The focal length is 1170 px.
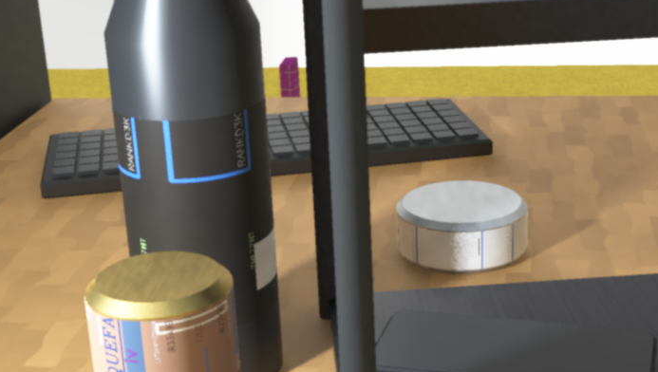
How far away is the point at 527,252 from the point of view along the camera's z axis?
75.9cm

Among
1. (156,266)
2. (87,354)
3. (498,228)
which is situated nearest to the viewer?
(156,266)

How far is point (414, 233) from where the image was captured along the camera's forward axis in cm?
73.5

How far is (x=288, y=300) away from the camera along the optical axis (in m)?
0.709

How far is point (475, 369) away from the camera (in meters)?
0.573

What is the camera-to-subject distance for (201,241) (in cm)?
57.1

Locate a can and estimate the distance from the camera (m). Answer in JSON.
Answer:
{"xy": [461, 227], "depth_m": 0.719}

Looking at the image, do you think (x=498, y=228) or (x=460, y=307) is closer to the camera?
(x=460, y=307)

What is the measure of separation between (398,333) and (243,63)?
0.547ft

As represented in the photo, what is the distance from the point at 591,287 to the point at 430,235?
10.6 cm

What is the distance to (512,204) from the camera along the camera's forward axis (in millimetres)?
745

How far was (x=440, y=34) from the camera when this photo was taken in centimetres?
33.7

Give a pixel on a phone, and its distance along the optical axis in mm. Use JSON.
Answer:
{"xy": [518, 357], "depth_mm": 583}

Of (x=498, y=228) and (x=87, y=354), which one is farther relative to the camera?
(x=498, y=228)

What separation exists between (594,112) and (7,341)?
1.924 ft

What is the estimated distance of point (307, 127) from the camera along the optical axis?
99.7cm

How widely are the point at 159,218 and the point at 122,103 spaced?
58 millimetres

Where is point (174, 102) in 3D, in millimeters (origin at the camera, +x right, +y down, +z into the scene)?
(-72, -39, 547)

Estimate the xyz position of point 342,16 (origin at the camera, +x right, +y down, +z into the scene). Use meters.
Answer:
(0.004, -0.048, 0.328)
